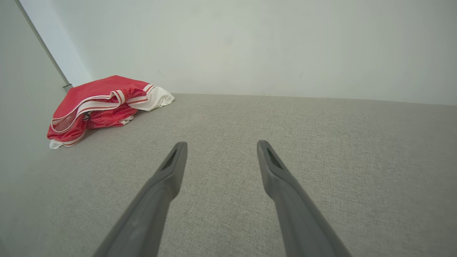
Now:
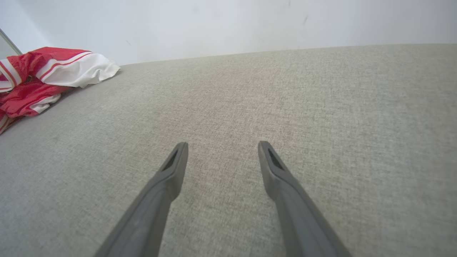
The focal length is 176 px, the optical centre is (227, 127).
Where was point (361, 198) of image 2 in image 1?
[322, 167]
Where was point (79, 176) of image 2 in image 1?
[189, 160]
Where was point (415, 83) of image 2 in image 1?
[354, 125]
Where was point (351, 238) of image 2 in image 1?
[318, 178]
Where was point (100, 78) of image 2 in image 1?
[162, 105]
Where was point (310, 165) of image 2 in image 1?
[304, 156]
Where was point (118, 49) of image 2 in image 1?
[154, 79]
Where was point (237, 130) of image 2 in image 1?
[270, 142]
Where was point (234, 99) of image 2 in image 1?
[265, 127]
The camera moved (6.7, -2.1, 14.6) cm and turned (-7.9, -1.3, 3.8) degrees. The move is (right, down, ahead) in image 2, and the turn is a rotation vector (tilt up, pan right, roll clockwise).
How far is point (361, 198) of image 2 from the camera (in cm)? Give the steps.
Match in image 1: (322, 167)
Lens distortion: small
With the camera's turn undone = (322, 167) rotated by (7.9, 1.3, -3.8) degrees = (327, 136)
Shift in y = 136 - 198 = -62 px
Pixels from centre = 136 - 127 = 9 px
Depth = (focal length * move down - pixels from centre * move ahead) / shift = (176 * (-2.1) - 9 * 14.6) / (-62) = (-369.6 - 131.4) / (-62) = -501 / (-62) = 8.1 cm
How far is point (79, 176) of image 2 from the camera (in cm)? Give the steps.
Match in image 1: (189, 160)
Lens distortion: too large to triangulate
Estimated depth: about 13.5 cm
